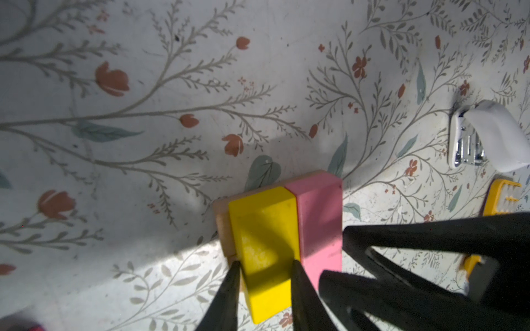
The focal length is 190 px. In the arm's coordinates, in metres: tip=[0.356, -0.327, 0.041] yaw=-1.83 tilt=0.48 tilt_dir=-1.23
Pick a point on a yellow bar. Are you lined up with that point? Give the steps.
Yellow bar: at (264, 218)
Spot straight below the gripper: (263, 273)
Gap right in the image ≈ -0.001 m
Gap up in the image ≈ 0.031 m
Image right, in the arm's axes = (cos(yaw), sin(yaw)) = (cos(-1.83), sin(-1.83)) = (-0.256, -0.967)
Image up, in the arm's axes = (-sin(yaw), cos(yaw)) = (0.967, -0.256)
Move = gap right × image right + gap up × image up = -0.001 × (-0.256, -0.967) + 0.031 × (0.967, -0.256) = (0.030, -0.007) m
Goal = tip + move = (0.356, -0.327) + (0.030, -0.007) = (0.386, -0.334) m
Distance to move = √(0.030² + (-0.007)²) = 0.031 m
Lined up (within 0.02 m)? 0.031 ≥ 0.02, so no
